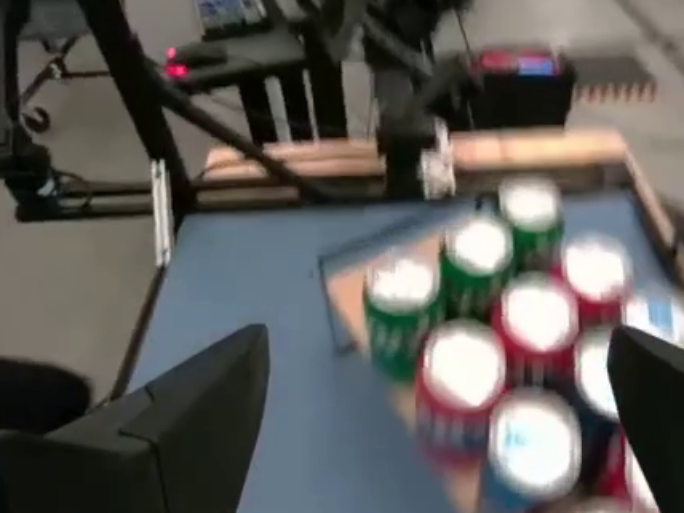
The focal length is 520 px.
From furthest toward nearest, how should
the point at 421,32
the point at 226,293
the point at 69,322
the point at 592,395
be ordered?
the point at 69,322, the point at 226,293, the point at 421,32, the point at 592,395

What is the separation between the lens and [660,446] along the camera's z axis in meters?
0.08

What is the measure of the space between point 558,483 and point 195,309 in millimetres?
469

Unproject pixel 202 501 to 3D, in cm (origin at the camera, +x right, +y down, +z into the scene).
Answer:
(-2.0, 3.6, 7.8)

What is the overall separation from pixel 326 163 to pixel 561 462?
55.6 cm

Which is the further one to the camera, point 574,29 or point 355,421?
point 574,29

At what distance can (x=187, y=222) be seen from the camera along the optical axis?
724 millimetres

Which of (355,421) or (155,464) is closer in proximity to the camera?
(155,464)

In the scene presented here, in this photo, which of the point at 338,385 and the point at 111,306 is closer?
the point at 338,385

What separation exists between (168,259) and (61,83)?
248.1 centimetres

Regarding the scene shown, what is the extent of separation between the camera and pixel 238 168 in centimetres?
75.3

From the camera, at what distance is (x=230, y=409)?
86 millimetres

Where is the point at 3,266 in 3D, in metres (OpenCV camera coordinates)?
(-1.176, 0.034, 1.923)

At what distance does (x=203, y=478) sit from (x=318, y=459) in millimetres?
443

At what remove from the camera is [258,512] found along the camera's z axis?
1.526ft

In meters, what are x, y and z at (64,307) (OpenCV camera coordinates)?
(-0.903, 0.168, 1.785)

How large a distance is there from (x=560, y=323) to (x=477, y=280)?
6.7 centimetres

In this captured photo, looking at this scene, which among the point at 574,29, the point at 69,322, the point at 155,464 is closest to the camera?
the point at 155,464

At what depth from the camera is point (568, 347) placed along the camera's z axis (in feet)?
1.02

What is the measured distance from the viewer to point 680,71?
104.51 inches

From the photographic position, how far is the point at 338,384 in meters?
0.54

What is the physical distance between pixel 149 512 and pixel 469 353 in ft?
0.91

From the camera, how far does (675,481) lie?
79mm
